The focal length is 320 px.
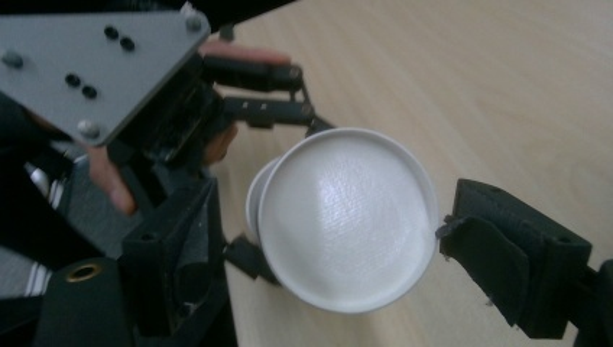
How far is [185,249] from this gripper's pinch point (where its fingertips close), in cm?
5.5

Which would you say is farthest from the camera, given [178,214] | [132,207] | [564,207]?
[564,207]

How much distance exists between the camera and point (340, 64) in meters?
0.336

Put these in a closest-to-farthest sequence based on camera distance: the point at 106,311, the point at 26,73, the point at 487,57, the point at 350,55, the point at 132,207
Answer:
the point at 106,311
the point at 26,73
the point at 132,207
the point at 487,57
the point at 350,55

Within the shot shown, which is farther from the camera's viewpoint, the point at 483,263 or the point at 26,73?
the point at 26,73

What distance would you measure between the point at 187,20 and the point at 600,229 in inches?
10.04

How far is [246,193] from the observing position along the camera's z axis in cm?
26.7

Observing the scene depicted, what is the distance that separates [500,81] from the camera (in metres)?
0.276

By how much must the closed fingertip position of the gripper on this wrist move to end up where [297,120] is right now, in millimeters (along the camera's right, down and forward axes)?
(-14, -35, 61)

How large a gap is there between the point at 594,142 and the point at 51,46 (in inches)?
12.60

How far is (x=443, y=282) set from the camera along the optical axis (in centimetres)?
19.5

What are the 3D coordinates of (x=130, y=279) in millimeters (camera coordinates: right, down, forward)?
(-36, 22, 65)

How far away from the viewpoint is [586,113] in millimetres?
241

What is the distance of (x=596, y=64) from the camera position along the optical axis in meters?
0.265

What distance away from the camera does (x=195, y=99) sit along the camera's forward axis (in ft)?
0.528

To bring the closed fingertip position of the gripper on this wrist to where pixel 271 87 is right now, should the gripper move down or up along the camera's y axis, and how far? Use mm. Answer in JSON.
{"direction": "up", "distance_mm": 54}

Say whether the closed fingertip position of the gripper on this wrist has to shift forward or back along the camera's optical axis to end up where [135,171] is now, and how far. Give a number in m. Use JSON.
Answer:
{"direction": "forward", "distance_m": 0.047}

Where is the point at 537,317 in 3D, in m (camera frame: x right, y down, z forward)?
(0.047, 0.029, 0.063)

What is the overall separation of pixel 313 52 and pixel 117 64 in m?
0.275

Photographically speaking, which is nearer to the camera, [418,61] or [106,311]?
[106,311]

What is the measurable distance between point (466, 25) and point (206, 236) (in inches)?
14.16

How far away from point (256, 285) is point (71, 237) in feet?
1.053

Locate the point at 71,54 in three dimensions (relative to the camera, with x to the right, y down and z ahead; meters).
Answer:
(-0.081, -0.041, 0.107)

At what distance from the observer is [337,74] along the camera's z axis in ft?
1.073

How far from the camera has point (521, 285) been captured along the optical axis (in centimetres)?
6.5
